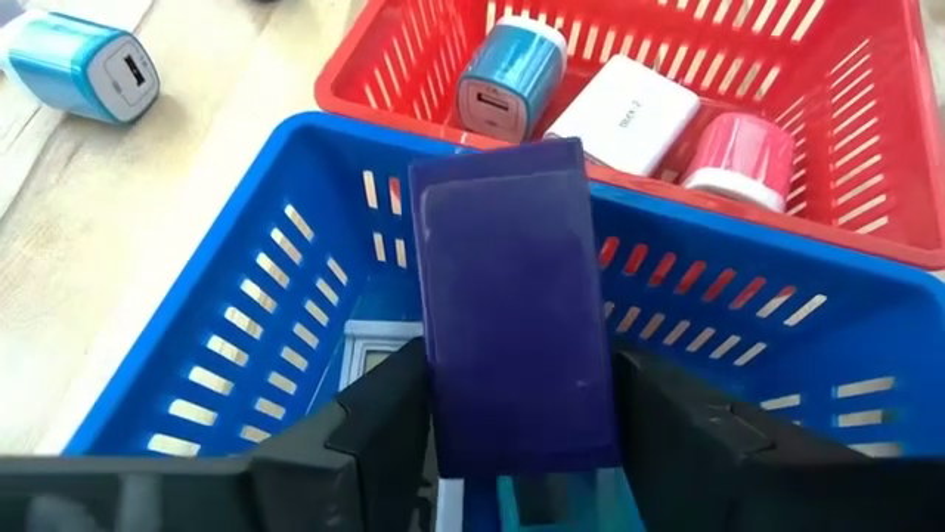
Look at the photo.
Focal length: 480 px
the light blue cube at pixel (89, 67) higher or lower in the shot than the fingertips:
Higher
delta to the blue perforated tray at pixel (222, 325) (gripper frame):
Left: 6.4 cm, then up: 1.0 cm, then back: 0.6 cm
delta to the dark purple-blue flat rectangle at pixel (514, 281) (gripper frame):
Left: 0.3 cm, then up: 2.3 cm, then back: 1.4 cm
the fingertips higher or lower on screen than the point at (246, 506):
Higher
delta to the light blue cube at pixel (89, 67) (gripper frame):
Left: 14.2 cm, then up: 6.5 cm, then forward: 7.8 cm
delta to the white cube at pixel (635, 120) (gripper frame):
Right: 4.1 cm, then up: 4.8 cm, then forward: 6.7 cm
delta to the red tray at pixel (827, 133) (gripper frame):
Right: 10.2 cm, then up: 4.5 cm, then forward: 6.1 cm
